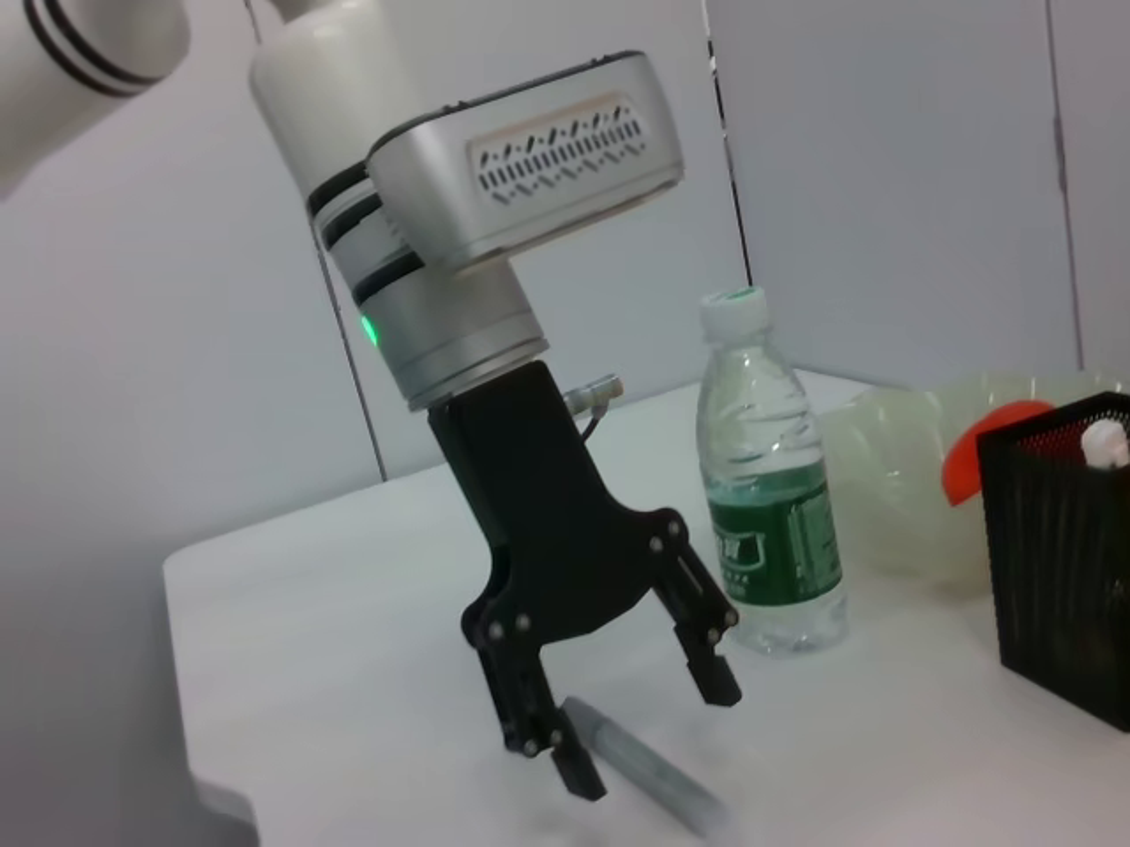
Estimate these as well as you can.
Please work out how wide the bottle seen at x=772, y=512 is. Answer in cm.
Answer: About 5.9 cm.
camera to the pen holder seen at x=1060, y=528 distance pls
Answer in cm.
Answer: About 42.4 cm.
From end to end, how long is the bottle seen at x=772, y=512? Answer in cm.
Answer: About 18.2 cm.
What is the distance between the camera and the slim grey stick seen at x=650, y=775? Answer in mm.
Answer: About 447 mm.
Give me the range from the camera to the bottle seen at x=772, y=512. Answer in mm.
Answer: About 512 mm.
